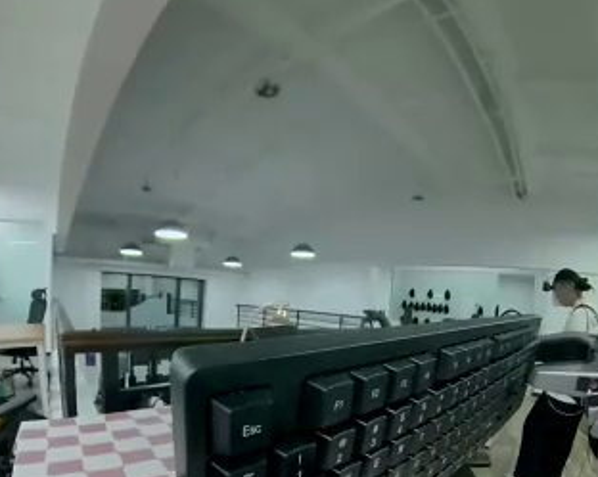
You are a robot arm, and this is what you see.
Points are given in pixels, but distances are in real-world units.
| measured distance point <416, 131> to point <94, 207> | 5.95 m |
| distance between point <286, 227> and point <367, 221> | 1.96 m |
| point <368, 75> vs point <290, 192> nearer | point <368, 75> |
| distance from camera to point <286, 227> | 7.39 m |
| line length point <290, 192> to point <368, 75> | 2.91 m |
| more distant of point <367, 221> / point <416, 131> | point <367, 221> |
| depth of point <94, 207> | 5.43 m |
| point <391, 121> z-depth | 3.89 m |
